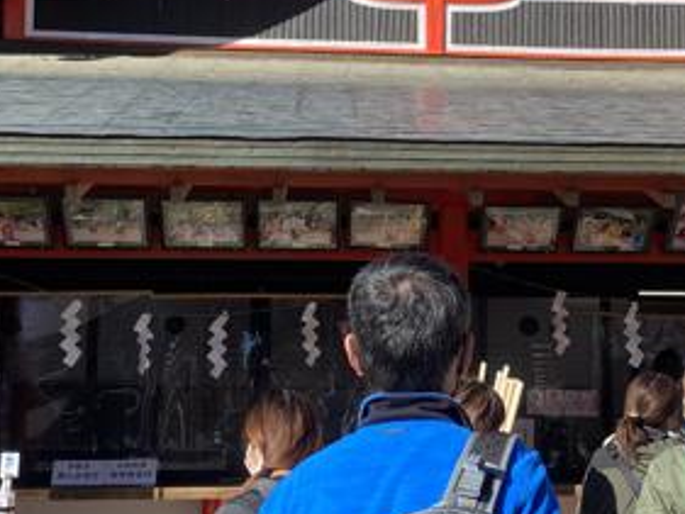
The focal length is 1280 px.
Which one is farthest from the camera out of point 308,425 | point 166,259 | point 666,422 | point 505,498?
point 166,259

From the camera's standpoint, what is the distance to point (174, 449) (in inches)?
332

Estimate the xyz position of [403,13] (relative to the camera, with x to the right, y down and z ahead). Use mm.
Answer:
(414, -1634, 8540)

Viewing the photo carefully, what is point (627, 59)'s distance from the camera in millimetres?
8491

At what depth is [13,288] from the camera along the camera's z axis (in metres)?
8.35

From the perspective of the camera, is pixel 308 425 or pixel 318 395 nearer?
pixel 308 425

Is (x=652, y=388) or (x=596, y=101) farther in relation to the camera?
(x=596, y=101)

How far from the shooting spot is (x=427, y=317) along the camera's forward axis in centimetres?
228

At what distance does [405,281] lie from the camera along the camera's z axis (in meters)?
2.32

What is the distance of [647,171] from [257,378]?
325 centimetres

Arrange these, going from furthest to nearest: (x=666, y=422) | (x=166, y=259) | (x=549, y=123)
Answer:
1. (x=166, y=259)
2. (x=549, y=123)
3. (x=666, y=422)

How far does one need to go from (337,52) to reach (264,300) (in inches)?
67.5

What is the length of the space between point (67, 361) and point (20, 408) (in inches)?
16.2

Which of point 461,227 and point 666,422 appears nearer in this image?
point 666,422

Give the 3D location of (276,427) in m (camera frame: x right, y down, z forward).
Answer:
(-0.17, 0.45, 3.36)

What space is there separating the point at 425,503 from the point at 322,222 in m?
5.33

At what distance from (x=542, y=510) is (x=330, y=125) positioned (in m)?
4.61

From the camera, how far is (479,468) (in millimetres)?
2092

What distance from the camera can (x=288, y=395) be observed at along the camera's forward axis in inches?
135

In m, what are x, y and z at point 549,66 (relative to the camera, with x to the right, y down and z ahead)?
(1.38, -1.27, 8.42)

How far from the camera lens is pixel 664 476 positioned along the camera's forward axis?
3.79 m

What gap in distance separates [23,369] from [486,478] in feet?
22.3

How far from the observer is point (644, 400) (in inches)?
190
